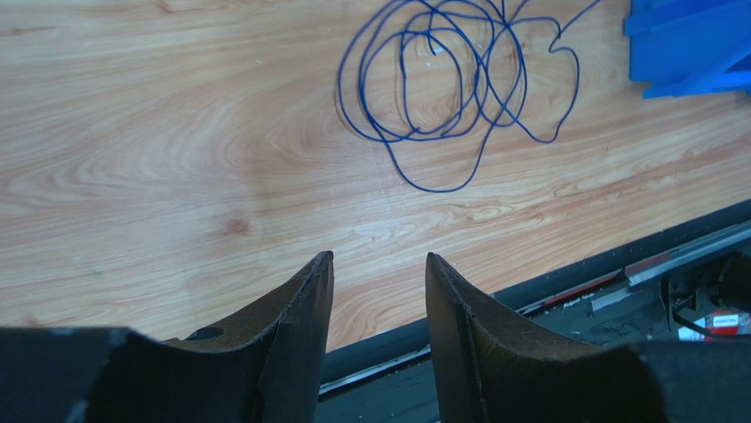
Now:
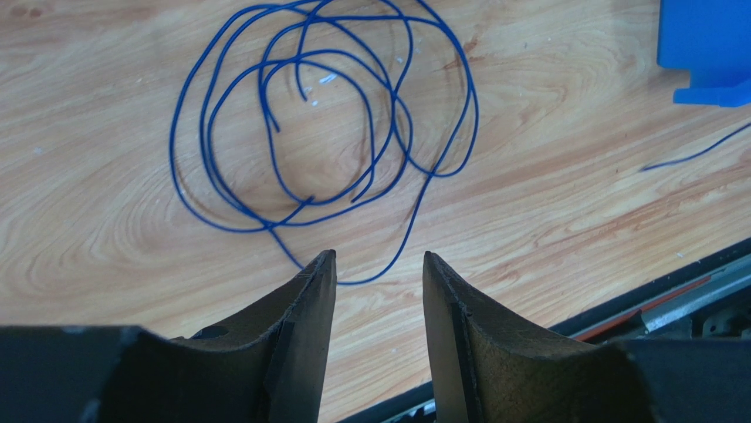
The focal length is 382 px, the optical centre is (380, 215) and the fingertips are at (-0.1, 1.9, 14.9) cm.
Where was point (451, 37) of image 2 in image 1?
[514, 37]
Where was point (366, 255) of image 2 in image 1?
[444, 179]
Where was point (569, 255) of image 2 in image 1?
[576, 208]
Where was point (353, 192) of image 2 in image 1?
[443, 130]
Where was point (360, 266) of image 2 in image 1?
[441, 186]
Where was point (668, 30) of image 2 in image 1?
[636, 55]
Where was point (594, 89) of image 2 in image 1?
[592, 88]
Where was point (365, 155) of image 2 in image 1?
[454, 105]
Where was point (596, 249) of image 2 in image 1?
[594, 207]
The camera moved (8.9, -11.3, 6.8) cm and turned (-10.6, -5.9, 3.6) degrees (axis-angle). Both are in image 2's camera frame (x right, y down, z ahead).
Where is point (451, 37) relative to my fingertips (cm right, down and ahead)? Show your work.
In image 1: (514, 37)
Lens distortion: small
Corrected for the turn = (514, 37) rotated by (10.6, 5.9, -3.6) degrees = (564, -81)
Parallax in y = -81 - 37 = -118 px
Pixels from centre = -81 - 215 = -296 px
Depth = (focal length * move down - pixels from centre * move ahead) / parallax = (382 * (-11.3) - (-296) * 6.8) / (-118) = (-4316.6 - (-2012.8)) / (-118) = -2303.8 / (-118) = 19.5 cm
Right of the camera = (x - centre x) * depth / focal length = (451 - 380) * 19.5 / 382 = 3.6 cm
Down from the camera = (y - centre y) * depth / focal length = (37 - 215) * 19.5 / 382 = -9.1 cm
Offset = (right, down, depth) - fingertips = (3.6, -9.1, 19.5) - (-0.1, 1.9, 14.9) = (3.7, -11.0, 4.6) cm
Is that point where the fingertips would close? no
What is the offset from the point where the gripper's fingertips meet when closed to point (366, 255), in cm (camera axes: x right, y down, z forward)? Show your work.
In image 1: (444, 179)
Lens distortion: small
Corrected for the turn = (444, 179) rotated by (10.6, 5.9, -3.6) degrees = (484, 98)
Parallax in y = 98 - 255 = -157 px
Pixels from centre = 98 - 215 = -117 px
Depth = (focal length * move down - pixels from centre * move ahead) / parallax = (382 * (-11.3) - (-117) * 6.8) / (-157) = (-4316.6 - (-795.6)) / (-157) = -3521 / (-157) = 22.4 cm
Right of the camera = (x - centre x) * depth / focal length = (366 - 380) * 22.4 / 382 = -0.8 cm
Down from the camera = (y - centre y) * depth / focal length = (255 - 215) * 22.4 / 382 = 2.3 cm
Offset = (right, down, depth) - fingertips = (-0.8, 2.3, 22.4) - (-0.1, 1.9, 14.9) = (-0.7, 0.4, 7.5) cm
Is that point where the fingertips would close? no
